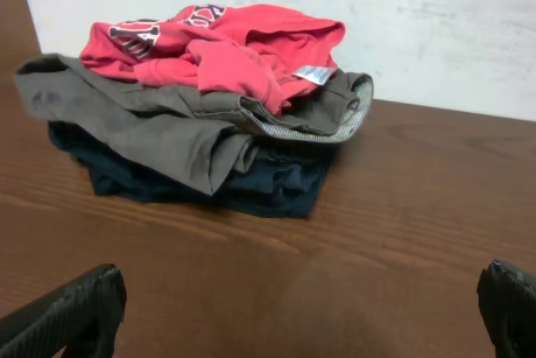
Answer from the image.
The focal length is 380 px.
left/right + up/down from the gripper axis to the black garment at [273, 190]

Left 2.6 centimeters, down 10.4 centimeters.

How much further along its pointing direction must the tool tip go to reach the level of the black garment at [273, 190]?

20.7 centimeters.

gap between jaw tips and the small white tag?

30.5 centimeters.

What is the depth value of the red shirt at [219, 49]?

28.3 centimeters.

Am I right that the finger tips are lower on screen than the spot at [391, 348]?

No.

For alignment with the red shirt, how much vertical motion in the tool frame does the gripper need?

Up 1.4 centimeters.

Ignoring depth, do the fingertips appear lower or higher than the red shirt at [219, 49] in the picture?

Lower.

